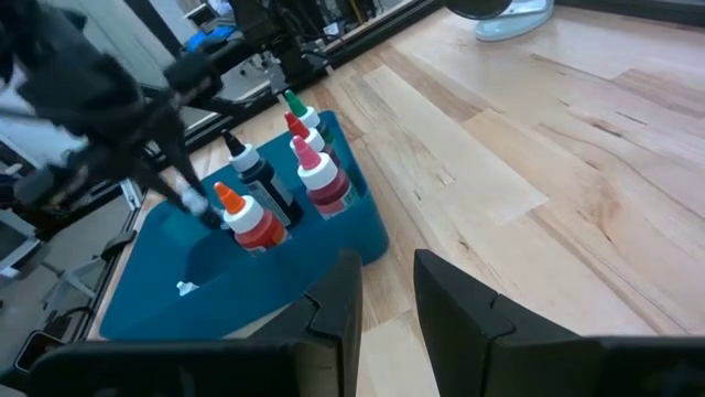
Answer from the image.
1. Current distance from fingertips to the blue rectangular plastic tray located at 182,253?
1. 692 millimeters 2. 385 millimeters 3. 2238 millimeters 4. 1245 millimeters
2
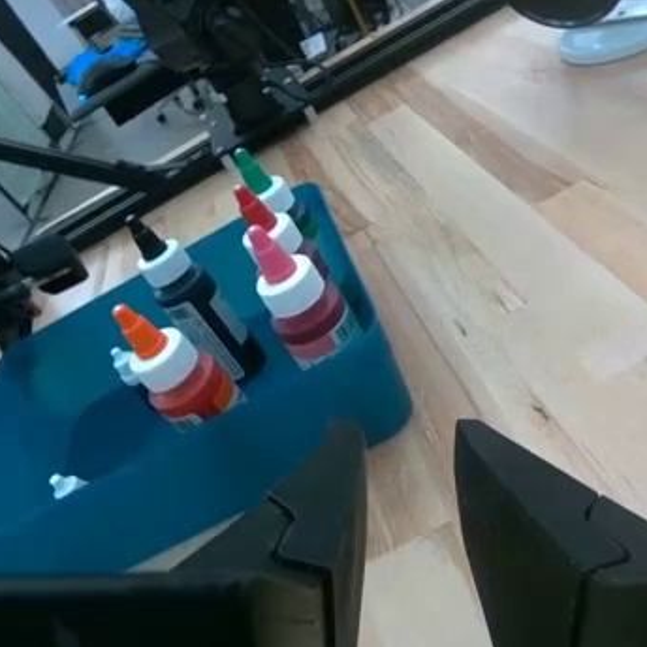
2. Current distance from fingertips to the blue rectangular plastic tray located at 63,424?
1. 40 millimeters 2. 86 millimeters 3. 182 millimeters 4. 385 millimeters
4
